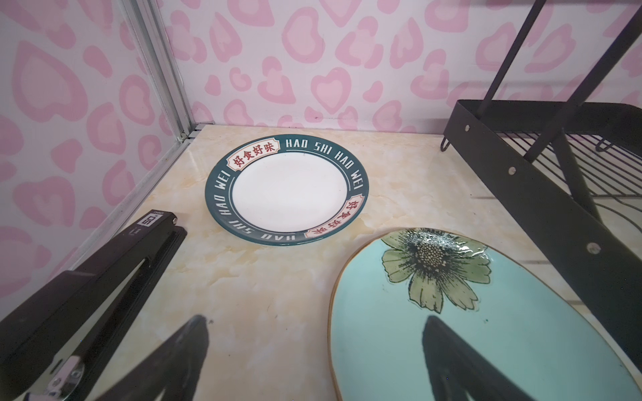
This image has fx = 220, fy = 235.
Q: How far is it from the fingertips to the teal flower plate at <486, 329>?
A) 8.9 centimeters
B) 17.5 centimeters
A: B)
Q: Are you pointing at the lettered-rim plate at <288, 189> closely enough that the miss is under 2.2 centimeters?
A) Yes
B) No
A: B)
